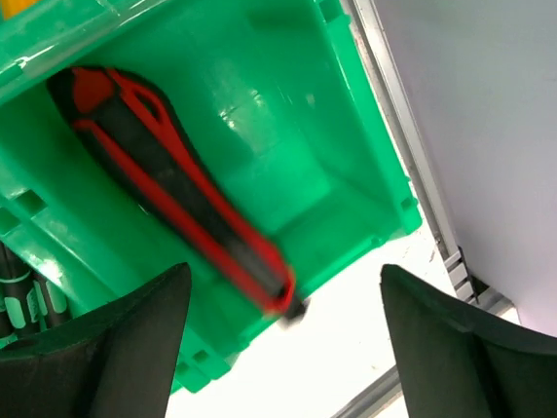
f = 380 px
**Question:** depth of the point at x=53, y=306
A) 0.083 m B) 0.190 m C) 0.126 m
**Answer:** B)

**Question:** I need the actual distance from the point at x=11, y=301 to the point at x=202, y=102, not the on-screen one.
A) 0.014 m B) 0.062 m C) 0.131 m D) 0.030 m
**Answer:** C)

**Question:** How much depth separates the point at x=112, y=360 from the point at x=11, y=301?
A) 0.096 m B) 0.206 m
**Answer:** A)

